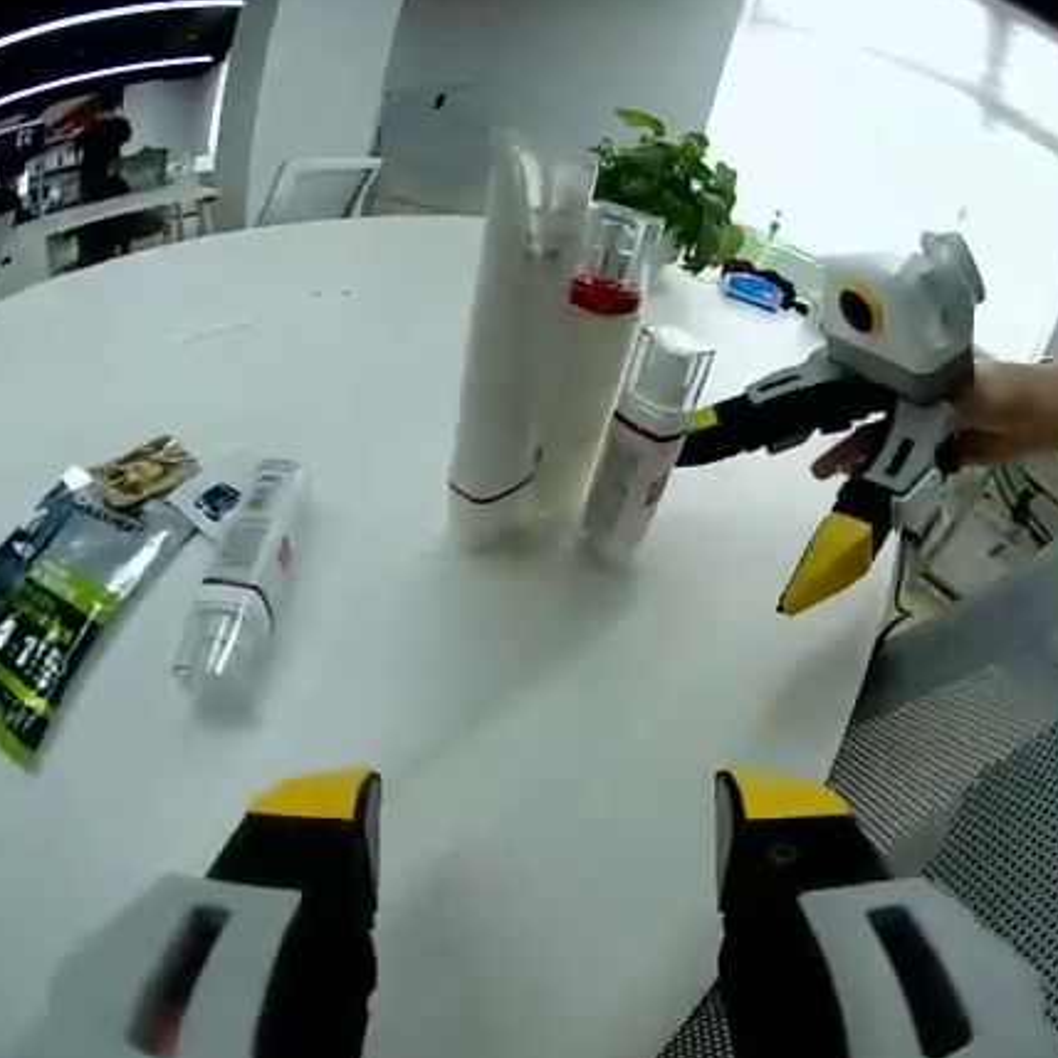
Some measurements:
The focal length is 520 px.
Considering only width, is the small white tube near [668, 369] narrow enough to pass between fingers opened to 2 centimeters?
A. No B. Yes
Answer: A. No
Is the green potted plant at a smaller or larger distance from the camera than the small white tube? Choose closer or farther.
A. closer B. farther
Answer: B. farther
Assuming the green potted plant stays put, should the small white tube be carried down or up in the picture to reach it?
A. up B. down
Answer: A. up
